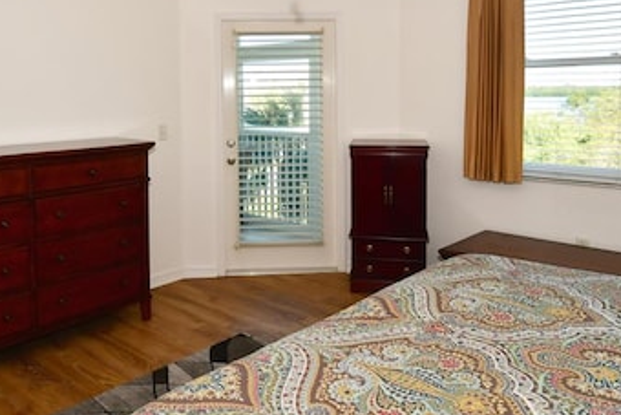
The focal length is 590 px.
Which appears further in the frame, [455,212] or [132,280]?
[455,212]

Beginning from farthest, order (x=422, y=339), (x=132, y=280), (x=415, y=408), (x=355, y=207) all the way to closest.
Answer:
(x=355, y=207)
(x=132, y=280)
(x=422, y=339)
(x=415, y=408)

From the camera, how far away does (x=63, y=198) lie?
9.98ft

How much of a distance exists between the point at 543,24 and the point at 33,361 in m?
3.56

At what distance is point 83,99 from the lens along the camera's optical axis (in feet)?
12.0

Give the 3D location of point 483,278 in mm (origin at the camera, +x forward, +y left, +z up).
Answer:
(2281, -645, -262)

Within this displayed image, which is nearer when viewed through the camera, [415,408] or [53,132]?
[415,408]

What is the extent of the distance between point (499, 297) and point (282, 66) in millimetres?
2720

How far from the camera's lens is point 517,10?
365 centimetres

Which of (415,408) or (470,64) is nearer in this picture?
(415,408)

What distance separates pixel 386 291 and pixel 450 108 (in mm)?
2353

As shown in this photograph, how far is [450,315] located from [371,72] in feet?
9.11

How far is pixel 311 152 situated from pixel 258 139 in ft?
1.34

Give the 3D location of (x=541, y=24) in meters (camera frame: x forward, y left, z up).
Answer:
(3.72, -1.45, 1.16)

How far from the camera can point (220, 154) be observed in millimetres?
4334

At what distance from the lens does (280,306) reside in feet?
12.7

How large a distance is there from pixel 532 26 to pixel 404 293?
8.04ft

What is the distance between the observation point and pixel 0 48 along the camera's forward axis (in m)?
3.20

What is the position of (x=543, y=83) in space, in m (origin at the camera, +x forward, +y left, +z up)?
(3.79, -1.48, 0.80)

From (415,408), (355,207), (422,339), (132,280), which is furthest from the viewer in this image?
(355,207)

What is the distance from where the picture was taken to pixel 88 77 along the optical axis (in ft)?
12.0

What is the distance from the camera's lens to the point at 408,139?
13.8ft

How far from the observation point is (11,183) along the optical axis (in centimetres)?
280
